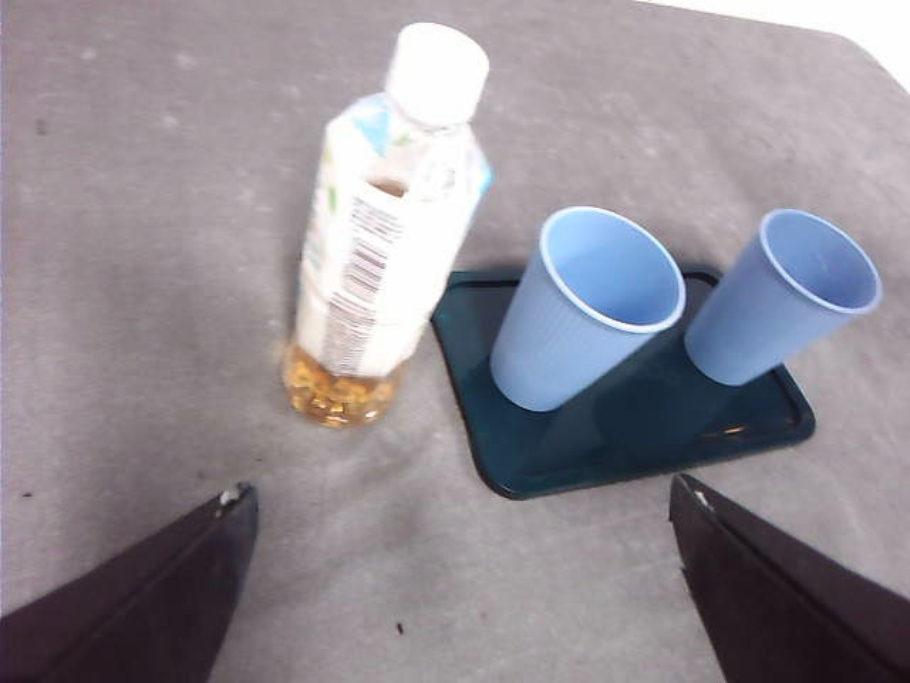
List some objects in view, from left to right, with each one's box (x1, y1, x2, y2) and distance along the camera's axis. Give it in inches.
- plastic tea bottle: [283, 23, 492, 425], 9.1 in
- dark tray: [432, 270, 815, 499], 16.8 in
- blue cup: [491, 206, 685, 411], 14.9 in
- blue cup: [684, 209, 882, 386], 17.4 in

